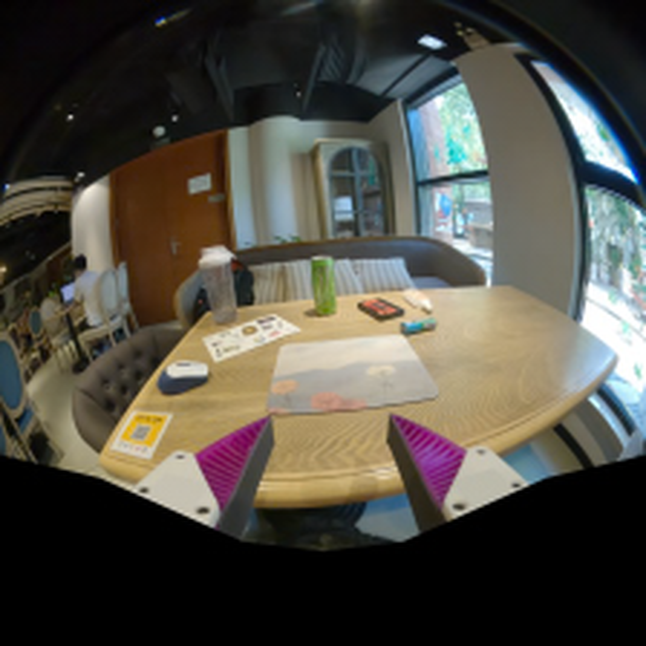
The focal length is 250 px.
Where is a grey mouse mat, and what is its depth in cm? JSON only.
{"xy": [353, 370], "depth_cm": 42.0}
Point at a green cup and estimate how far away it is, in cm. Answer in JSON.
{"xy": [324, 284], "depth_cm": 63.8}
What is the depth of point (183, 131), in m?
2.174
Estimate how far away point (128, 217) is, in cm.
247.2
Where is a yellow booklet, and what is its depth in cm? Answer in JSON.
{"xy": [136, 436], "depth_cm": 27.8}
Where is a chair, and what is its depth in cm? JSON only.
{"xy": [122, 367], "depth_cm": 66.6}
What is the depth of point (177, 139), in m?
2.281
